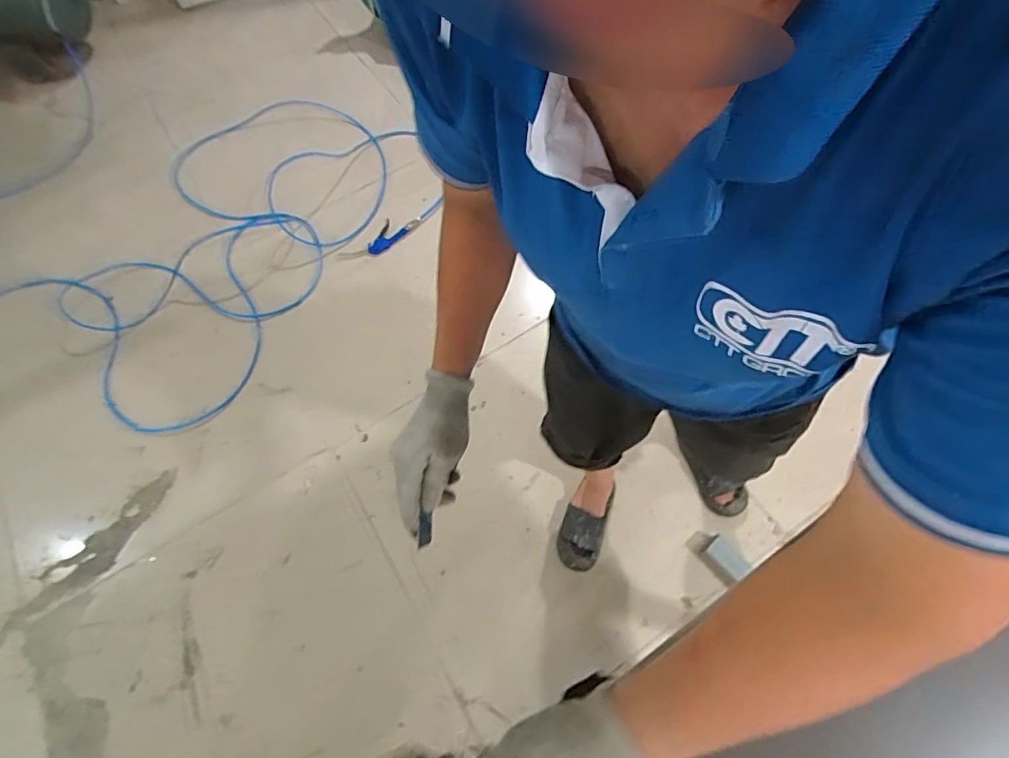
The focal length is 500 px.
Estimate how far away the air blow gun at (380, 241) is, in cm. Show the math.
Edges: (337, 257), (422, 223)
Actual size ≈ 30.1 cm
Size in pixels = √((422 − 337)² + (257 − 223)²) = 92 px
Distance = focal length × actual size / size in pixels = 500 × 30.1 / 92 = 163.6 cm
